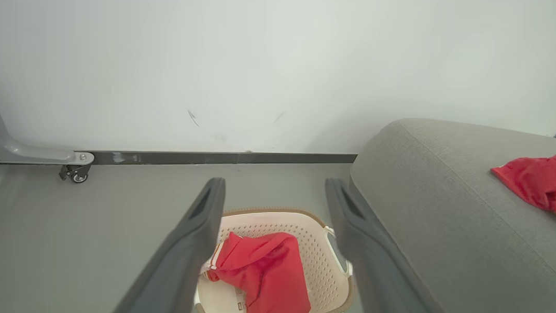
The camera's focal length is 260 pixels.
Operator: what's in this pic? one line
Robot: A gripper's view of a basket holding a red cloth on a grey floor, with grey upholstered furniture and more red fabric to the right.
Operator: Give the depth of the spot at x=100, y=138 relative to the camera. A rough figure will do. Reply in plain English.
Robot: 68 centimeters from the camera.
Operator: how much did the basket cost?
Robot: Can't tell its price from a photo.
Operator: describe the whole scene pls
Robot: A light-coloured perforated basket with a red cloth in it sits on a grey floor, between the two gripper fingers in view. On the right is a grey upholstered piece of furniture with another red cloth on it. Behind is a white wall with a dark baseboard, and a castor on a pale frame shows at the left.
